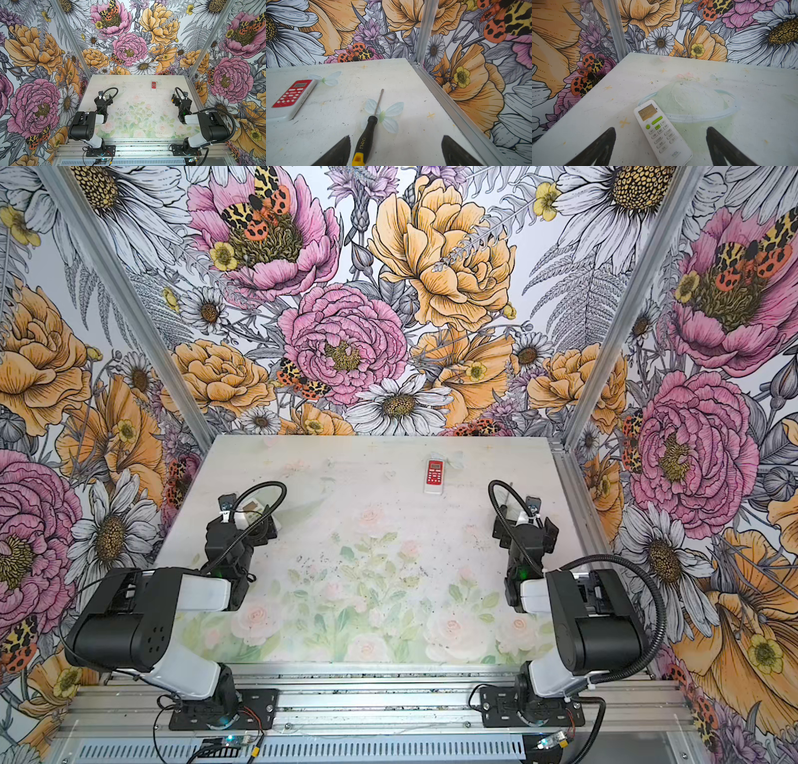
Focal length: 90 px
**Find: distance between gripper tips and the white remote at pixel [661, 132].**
10.6 cm

